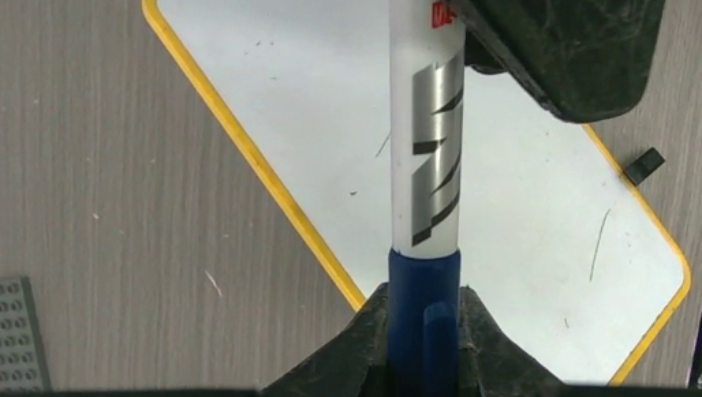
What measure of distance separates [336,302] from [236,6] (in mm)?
246

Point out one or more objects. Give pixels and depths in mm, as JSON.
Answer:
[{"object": "whiteboard", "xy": [522, 206], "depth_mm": 322}, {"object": "marker", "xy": [433, 152], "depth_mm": 82}]

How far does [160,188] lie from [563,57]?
0.48 meters

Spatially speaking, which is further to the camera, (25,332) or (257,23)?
(25,332)

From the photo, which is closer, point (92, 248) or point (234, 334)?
point (234, 334)

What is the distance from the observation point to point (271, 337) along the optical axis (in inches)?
19.30

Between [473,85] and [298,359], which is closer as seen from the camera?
[473,85]

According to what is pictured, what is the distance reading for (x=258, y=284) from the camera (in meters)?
0.49

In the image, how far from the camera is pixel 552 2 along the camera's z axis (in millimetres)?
67

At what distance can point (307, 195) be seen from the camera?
0.27 metres

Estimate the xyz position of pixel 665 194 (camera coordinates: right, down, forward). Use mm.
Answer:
(215, -3, 378)

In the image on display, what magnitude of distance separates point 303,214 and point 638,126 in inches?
9.82

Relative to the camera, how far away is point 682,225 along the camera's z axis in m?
0.38

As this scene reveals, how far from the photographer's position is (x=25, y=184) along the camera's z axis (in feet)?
1.84

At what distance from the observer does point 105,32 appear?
1.707 feet

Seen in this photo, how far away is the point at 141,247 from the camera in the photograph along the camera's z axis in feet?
1.73

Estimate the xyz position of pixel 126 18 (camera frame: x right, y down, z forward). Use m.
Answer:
(-0.180, -0.146, 0.513)

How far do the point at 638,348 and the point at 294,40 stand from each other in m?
0.25
